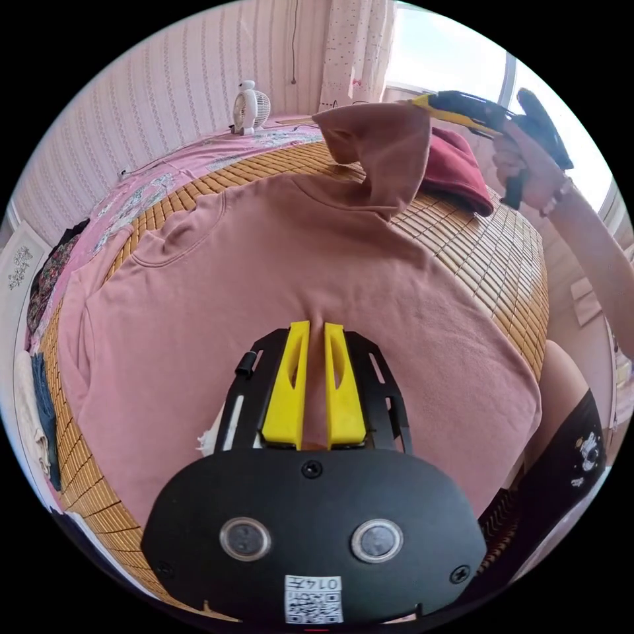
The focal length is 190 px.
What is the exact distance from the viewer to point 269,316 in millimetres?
174

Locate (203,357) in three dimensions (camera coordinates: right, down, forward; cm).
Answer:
(-11.0, 3.3, 15.4)

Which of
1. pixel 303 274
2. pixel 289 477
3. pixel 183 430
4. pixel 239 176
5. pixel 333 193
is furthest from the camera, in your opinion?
pixel 239 176

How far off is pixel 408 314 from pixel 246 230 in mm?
227

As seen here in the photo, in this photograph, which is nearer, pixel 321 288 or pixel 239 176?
pixel 321 288

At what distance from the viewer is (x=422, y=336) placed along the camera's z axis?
166mm

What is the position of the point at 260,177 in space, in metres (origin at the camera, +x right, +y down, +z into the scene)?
(-0.128, -0.316, 0.318)

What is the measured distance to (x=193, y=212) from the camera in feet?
0.727

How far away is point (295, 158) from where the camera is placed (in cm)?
37.5

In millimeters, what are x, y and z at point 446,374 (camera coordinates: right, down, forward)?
(123, 49, 151)

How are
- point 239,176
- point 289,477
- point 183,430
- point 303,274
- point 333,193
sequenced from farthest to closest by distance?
point 239,176
point 333,193
point 303,274
point 183,430
point 289,477

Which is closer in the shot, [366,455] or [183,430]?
[366,455]

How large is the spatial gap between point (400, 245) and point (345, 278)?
88 mm

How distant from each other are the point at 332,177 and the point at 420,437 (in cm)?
45.1

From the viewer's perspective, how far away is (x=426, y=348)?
0.161 metres

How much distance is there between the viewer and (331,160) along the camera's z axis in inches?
14.49

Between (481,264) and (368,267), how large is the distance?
0.226m

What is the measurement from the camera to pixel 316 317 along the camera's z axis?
17.2 cm

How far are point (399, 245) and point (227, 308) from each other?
0.690ft

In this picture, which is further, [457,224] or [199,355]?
[457,224]

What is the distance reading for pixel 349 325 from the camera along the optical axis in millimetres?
169

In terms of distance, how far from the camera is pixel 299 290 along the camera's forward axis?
0.186 metres
